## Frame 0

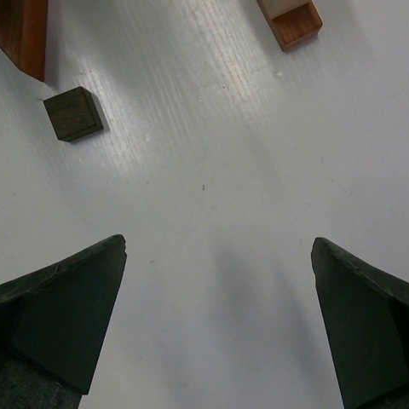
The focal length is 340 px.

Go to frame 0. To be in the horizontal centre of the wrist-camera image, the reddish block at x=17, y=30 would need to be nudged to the right.
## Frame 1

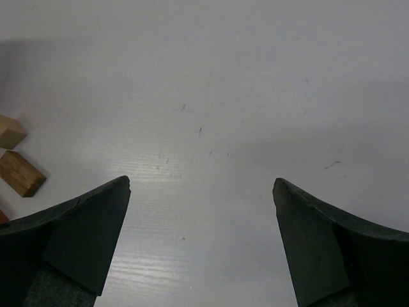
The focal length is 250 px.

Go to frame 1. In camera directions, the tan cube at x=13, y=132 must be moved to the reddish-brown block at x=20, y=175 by 12mm right, 51mm down and 5mm back.
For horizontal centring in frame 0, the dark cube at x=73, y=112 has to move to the right.
